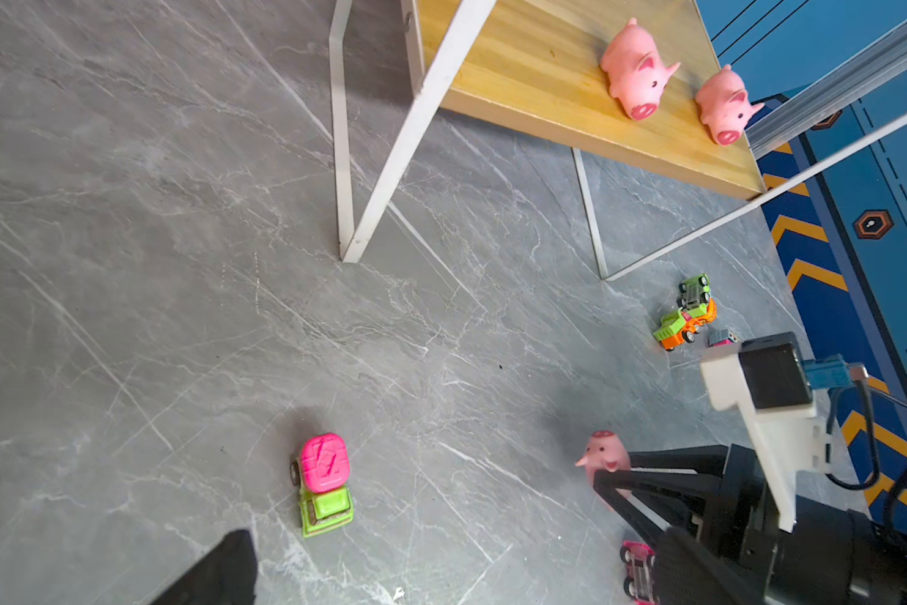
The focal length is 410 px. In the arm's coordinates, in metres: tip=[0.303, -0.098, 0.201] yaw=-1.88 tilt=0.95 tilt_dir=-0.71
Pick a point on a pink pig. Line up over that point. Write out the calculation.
Pink pig: pixel (638, 73)
Going straight down, the gripper lands at: (312, 521)
Offset right in the picture ≈ 0.119 m
Offset up in the picture ≈ 0.215 m
Picture right, in the arm's axes = (cos(yaw), sin(yaw)) = (cos(-1.88), sin(-1.88)) = (-0.304, -0.953)
Picture up, in the arm's axes = (-sin(yaw), cos(yaw)) = (0.953, -0.304)
Move = offset right × picture right + offset up × picture up = 0.119 × (-0.304, -0.953) + 0.215 × (0.953, -0.304) = (0.169, -0.179) m
Target = tip + move = (0.303, -0.098) + (0.169, -0.179) = (0.472, -0.277) m
Length of the move = √(0.169² + (-0.179)²) = 0.246 m
Lined up already (within 0.02 m)? 0.246 ≥ 0.02, so no
